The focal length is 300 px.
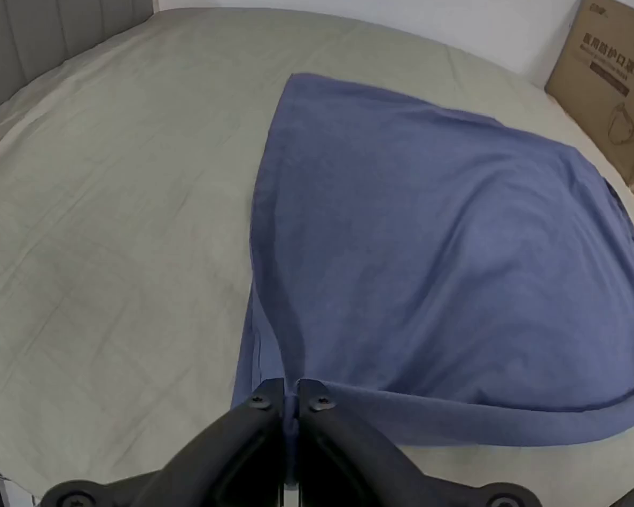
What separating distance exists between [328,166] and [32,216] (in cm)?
29.2

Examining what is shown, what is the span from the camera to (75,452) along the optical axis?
0.365 feet

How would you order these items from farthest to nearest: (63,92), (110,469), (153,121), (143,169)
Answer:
(63,92)
(153,121)
(143,169)
(110,469)

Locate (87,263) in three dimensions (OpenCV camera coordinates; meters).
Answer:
(-0.170, 0.008, 0.183)

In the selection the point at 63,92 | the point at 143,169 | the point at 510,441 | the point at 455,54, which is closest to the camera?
the point at 510,441

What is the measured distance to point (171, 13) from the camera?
706 mm

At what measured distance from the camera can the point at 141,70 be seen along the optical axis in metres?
0.390

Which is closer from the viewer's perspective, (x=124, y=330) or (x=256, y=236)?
(x=124, y=330)

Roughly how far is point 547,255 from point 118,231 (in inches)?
16.12

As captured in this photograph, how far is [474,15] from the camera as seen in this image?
740 millimetres

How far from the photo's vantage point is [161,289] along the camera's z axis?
185mm

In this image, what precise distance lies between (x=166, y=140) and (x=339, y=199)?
19.3cm

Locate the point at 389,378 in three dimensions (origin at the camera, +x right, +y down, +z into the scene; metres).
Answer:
(0.045, 0.077, 0.175)

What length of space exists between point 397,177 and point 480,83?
1.804 ft

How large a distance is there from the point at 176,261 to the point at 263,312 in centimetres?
7.4

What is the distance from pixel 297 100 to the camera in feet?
1.169

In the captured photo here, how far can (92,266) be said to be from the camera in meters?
0.183

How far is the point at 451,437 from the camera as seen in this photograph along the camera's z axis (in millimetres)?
152

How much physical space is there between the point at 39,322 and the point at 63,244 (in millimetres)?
70

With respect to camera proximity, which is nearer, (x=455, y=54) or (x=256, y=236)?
(x=256, y=236)

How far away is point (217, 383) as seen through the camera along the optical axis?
6.23 inches

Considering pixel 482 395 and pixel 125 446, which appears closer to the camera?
pixel 125 446

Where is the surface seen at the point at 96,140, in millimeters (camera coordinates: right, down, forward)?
(-248, -130, 268)
